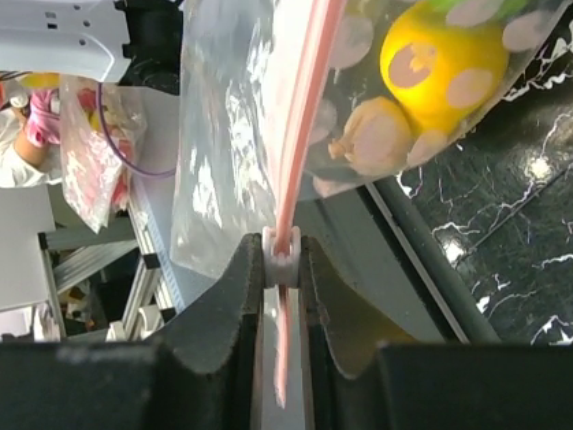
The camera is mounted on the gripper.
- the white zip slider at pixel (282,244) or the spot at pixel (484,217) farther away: The spot at pixel (484,217).
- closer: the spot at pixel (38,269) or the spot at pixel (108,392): The spot at pixel (108,392).
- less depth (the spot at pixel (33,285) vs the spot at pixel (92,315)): The spot at pixel (33,285).
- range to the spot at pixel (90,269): 2.7 meters.
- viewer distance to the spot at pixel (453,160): 0.4 meters.
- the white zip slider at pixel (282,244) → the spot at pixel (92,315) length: 3.0 meters.
